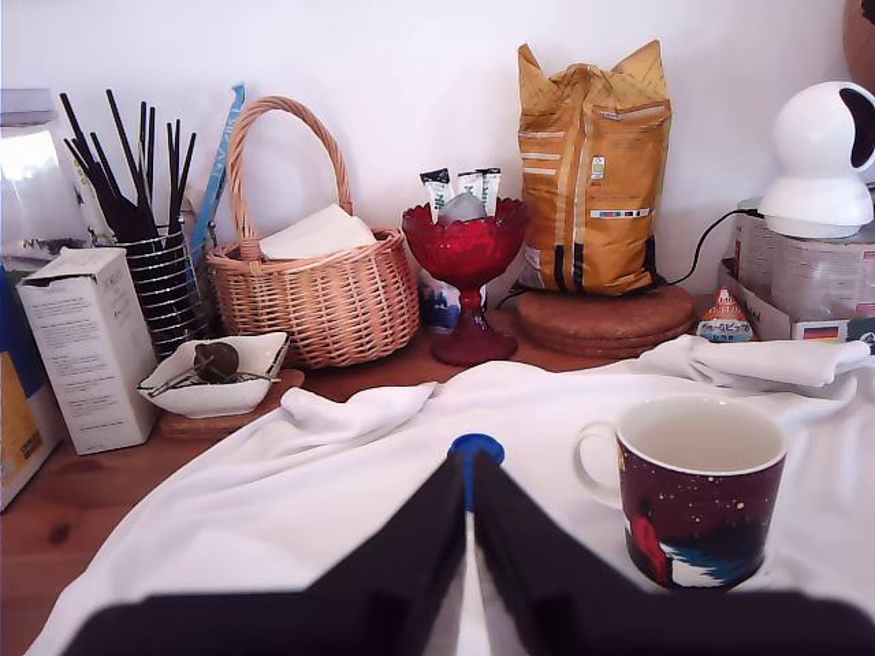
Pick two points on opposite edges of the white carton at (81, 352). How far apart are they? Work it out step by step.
Real size ≈ 9.1 cm
Opposite edges: (44, 364), (148, 333)
Size in the image = √((148 - 44)² + (364 - 333)²) = 109 px
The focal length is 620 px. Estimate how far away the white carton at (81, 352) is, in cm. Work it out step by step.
Distance from the camera = focal length × real size / size in the image = 620 × 9.1 / 109 = 51.8 cm
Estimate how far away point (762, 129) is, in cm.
71.6
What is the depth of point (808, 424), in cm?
44.4
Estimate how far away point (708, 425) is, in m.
0.362
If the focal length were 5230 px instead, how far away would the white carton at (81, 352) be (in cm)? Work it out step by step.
Distance from the camera = focal length × real size / size in the image = 5230 × 9.1 / 109 = 436.6 cm
